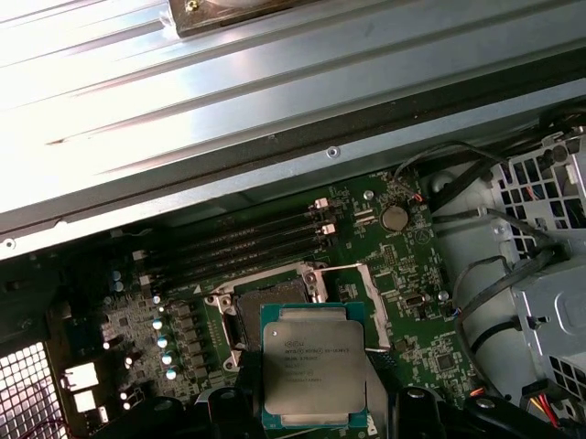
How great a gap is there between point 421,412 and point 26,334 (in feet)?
0.859

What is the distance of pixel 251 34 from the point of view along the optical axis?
0.989ft

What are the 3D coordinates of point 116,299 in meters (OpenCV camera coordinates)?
(-0.145, 0.062, 0.296)

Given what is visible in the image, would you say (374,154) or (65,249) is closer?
(374,154)

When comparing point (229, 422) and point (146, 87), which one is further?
point (146, 87)

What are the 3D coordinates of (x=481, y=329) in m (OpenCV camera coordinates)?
(0.156, 0.087, 0.297)

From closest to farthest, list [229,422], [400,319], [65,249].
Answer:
[229,422] → [65,249] → [400,319]

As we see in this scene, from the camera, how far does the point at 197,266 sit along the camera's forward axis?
29.4cm

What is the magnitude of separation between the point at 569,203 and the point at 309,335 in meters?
0.193

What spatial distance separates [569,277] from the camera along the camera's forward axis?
208 millimetres

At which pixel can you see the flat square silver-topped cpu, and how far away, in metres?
(313, 374), 0.148 metres

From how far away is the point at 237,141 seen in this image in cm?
30.2

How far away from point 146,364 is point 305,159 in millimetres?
240

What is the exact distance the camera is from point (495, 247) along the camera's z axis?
0.304m

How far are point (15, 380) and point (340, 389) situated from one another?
219mm

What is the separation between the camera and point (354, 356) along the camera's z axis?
14.9 cm

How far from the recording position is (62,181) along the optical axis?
1.003 ft

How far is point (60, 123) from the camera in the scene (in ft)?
1.005
